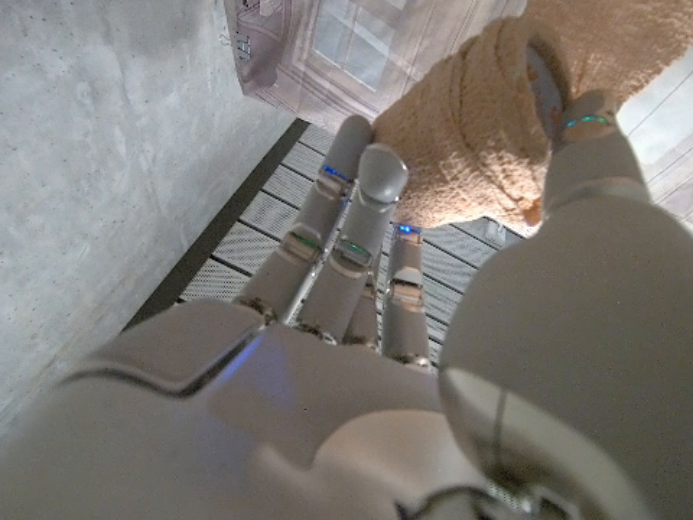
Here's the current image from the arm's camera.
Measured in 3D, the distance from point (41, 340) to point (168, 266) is 43.5 centimeters.
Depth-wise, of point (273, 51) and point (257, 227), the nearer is point (273, 51).
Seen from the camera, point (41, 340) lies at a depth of 83.2 centimeters.
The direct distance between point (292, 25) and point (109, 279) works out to 78.2 centimeters.
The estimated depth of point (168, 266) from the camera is 123.3 centimeters.
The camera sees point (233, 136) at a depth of 128.1 centimeters.
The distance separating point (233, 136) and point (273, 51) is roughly 55.2 centimeters.
